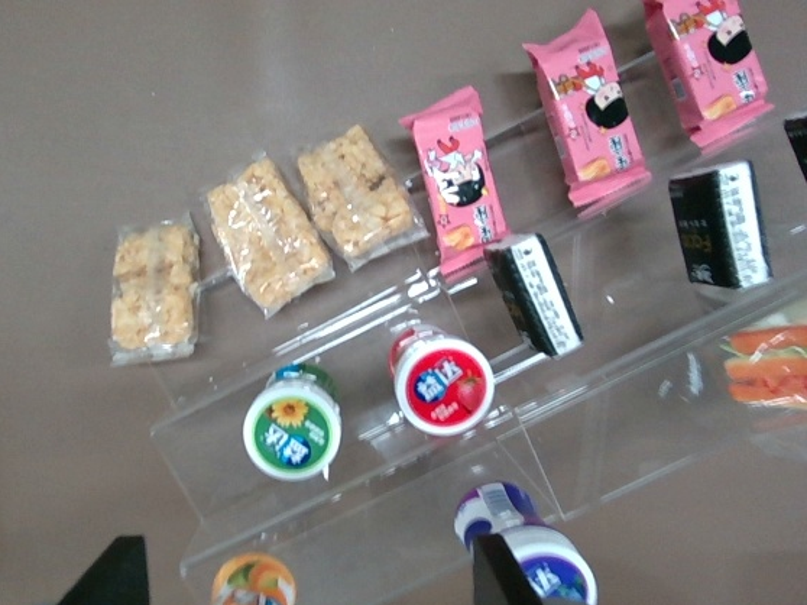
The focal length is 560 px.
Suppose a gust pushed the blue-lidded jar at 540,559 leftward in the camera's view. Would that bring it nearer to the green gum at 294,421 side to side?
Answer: Yes
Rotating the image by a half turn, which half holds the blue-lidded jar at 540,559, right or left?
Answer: Left
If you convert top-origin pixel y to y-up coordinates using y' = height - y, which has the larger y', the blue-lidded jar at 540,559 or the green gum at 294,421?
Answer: The green gum
